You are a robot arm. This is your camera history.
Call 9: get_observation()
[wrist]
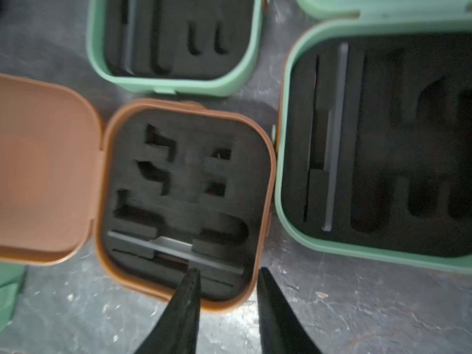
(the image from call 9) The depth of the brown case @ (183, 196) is 123 millimeters.
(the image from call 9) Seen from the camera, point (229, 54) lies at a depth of 113 millimeters.
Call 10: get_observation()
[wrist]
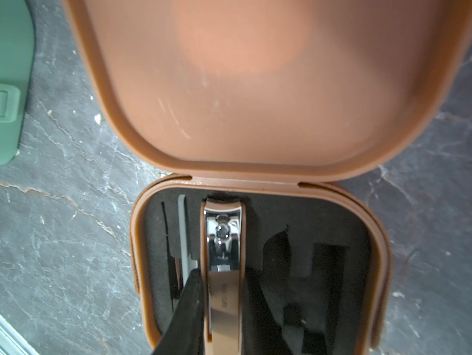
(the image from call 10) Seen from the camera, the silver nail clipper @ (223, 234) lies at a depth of 82 millimeters.
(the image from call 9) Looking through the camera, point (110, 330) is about 148 millimeters away.
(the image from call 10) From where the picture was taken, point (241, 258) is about 84 millimeters away.
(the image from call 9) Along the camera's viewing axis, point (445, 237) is 98 millimeters out.
